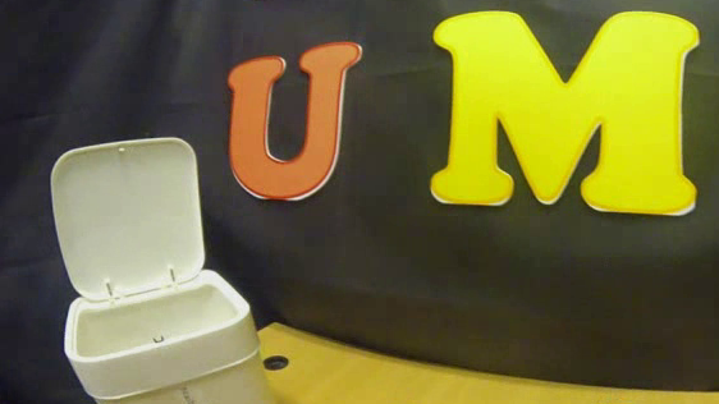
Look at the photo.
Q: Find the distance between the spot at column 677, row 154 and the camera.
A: It's roughly 36.0 cm from the lens.
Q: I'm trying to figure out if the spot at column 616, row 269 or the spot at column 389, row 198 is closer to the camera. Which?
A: The spot at column 616, row 269 is closest.
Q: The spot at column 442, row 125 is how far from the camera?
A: Roughly 53.3 cm.
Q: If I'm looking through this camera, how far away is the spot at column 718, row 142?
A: Around 32.7 cm.
